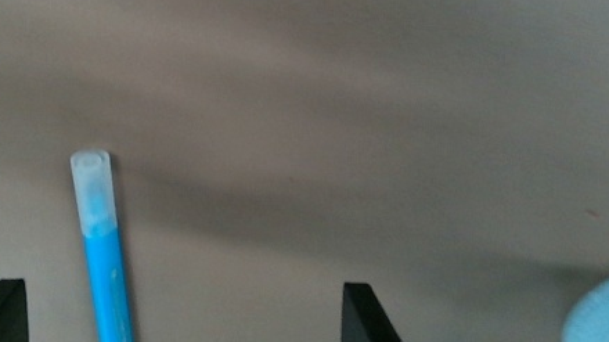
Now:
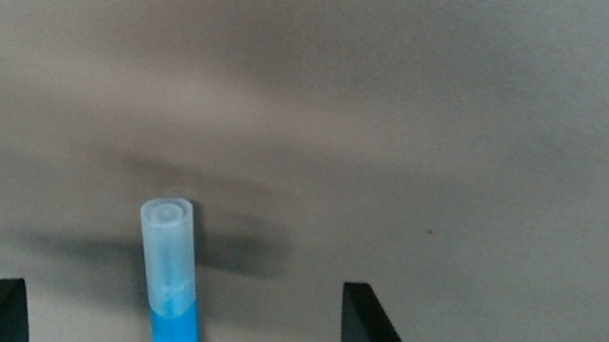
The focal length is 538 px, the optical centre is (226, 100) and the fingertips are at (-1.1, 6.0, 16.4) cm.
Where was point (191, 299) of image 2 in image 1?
[113, 224]
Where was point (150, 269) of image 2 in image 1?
[79, 202]
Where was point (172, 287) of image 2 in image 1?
[97, 215]
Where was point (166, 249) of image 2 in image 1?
[91, 187]
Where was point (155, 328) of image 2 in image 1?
[86, 245]
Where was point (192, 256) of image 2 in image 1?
[111, 191]
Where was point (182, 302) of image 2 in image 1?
[105, 227]
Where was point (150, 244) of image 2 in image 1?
[78, 183]
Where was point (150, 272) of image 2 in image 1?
[79, 204]
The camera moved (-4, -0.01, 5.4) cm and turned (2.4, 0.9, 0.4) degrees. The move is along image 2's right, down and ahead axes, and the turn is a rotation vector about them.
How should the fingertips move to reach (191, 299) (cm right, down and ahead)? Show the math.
Same point in image 1: (113, 224)
Lens distortion: small
With the camera's turn undone = (113, 224) rotated by (-2.4, -0.9, -0.4) degrees = (104, 249)
Parallax in x = 104 - 191 = -87 px
Pixels from centre = 104 - 226 = -122 px
Depth = (focal length × move right - pixels from centre × move ahead) / parallax = (538 × (-4) - (-122) × 5.4) / (-87) = (-2152 - (-658.8)) / (-87) = -1493.2 / (-87) = 17.2 cm
Right of the camera = (x - centre x) × depth / focal length = (191 - 226) × 17.2 / 538 = -1.1 cm
Down from the camera = (y - centre y) × depth / focal length = (299 - 100) × 17.2 / 538 = 6.4 cm
Offset = (right, down, depth) - fingertips = (-1.1, 6.4, 17.2) - (-1.1, 6.0, 16.4) = (0.0, 0.4, 0.8) cm
Would the fingertips close on that exact spot? maybe
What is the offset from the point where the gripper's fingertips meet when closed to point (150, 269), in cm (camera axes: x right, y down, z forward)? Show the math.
Same point in image 1: (79, 202)
Lens distortion: small
With the camera's turn undone = (79, 202) rotated by (-2.4, -0.9, -0.4) degrees = (69, 227)
Parallax in x = 69 - 150 = -81 px
Pixels from centre = 69 - 226 = -157 px
Depth = (focal length × move right - pixels from centre × move ahead) / parallax = (538 × (-4) - (-157) × 5.4) / (-81) = (-2152 - (-847.8)) / (-81) = -1304.2 / (-81) = 16.1 cm
Right of the camera = (x - centre x) × depth / focal length = (150 - 226) × 16.1 / 538 = -2.3 cm
Down from the camera = (y - centre y) × depth / focal length = (269 - 100) × 16.1 / 538 = 5.1 cm
Offset = (right, down, depth) - fingertips = (-2.3, 5.1, 16.1) - (-1.1, 6.0, 16.4) = (-1.2, -0.9, -0.3) cm
Would the fingertips close on that exact spot? yes
